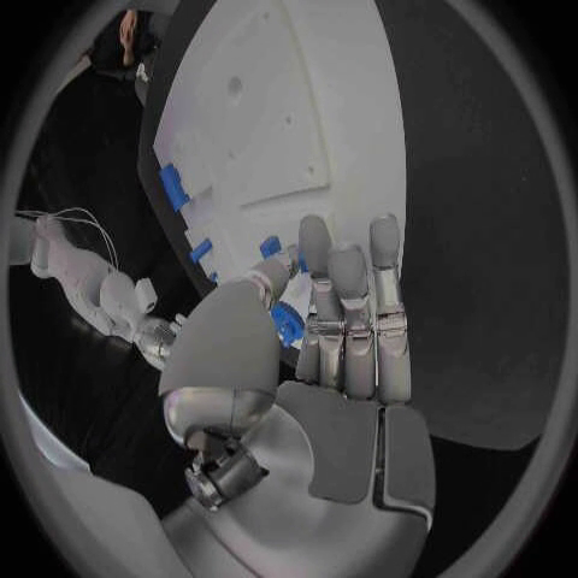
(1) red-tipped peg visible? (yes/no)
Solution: No.
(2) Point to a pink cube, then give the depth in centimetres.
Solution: Not in view.
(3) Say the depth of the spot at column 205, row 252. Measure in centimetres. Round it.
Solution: 23
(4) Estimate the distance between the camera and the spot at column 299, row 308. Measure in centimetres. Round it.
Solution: 22
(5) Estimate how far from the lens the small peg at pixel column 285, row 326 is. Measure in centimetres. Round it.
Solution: 23
